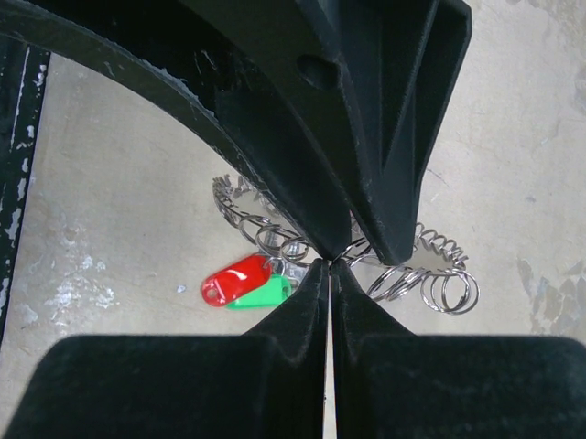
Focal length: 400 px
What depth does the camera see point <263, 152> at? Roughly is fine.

11 cm

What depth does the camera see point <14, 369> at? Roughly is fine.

26 cm

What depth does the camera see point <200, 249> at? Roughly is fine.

28 cm

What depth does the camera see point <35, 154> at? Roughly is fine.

26 cm

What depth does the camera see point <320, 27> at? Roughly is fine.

7 cm

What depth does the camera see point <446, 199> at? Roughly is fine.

31 cm

